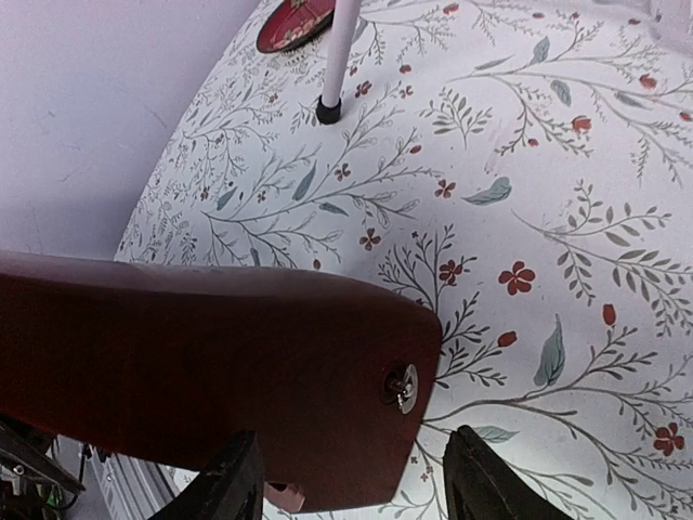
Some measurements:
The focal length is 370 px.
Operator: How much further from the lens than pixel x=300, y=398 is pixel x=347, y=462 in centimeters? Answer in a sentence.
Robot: Compared with pixel x=300, y=398, pixel x=347, y=462 is farther from the lens by 2.1 cm.
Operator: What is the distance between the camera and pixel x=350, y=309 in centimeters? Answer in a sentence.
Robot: In this image, the depth of pixel x=350, y=309 is roughly 12.6 cm.
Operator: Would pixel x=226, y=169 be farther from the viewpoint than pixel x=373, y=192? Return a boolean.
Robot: True
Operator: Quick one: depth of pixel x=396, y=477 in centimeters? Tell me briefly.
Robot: Pixel x=396, y=477 has a depth from the camera of 15.9 cm.
